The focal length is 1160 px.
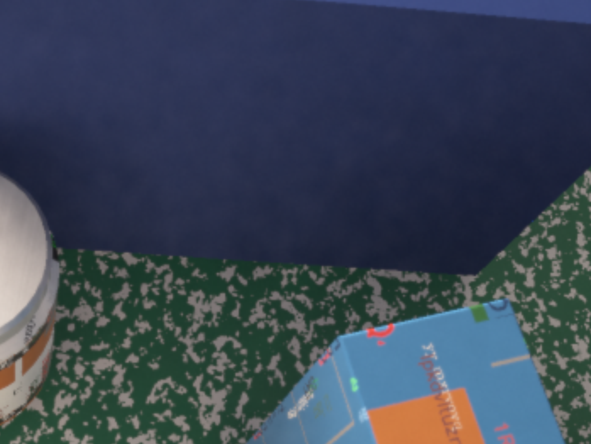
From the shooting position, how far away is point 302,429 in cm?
37.5

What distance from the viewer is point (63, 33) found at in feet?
1.186

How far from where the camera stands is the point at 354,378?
0.320 meters

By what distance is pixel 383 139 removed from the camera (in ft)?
1.436

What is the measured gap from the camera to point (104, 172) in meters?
0.458

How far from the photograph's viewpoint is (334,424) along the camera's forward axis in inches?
13.50

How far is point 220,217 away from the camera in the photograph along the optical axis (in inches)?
19.81

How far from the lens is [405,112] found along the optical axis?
1.372 ft
